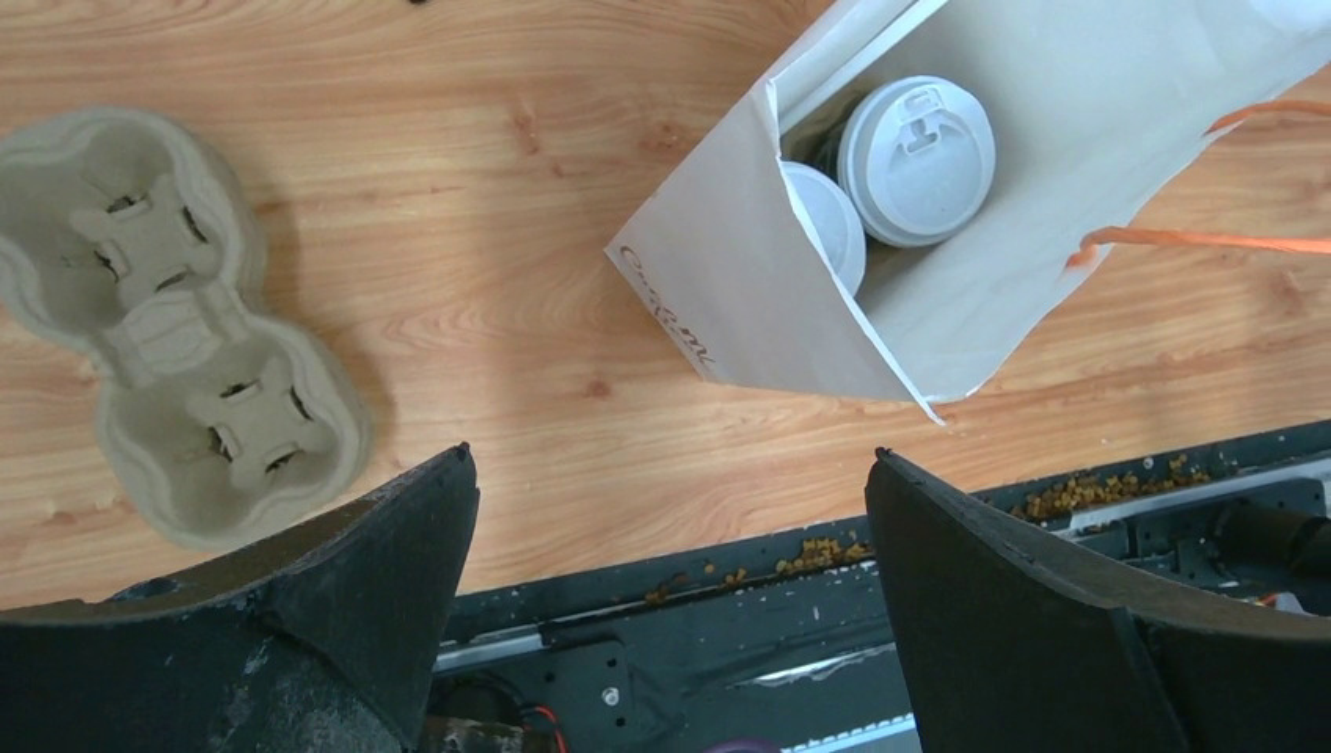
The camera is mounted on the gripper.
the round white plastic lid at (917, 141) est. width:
8 centimeters
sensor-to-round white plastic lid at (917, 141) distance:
36 centimeters
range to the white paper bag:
32 centimeters
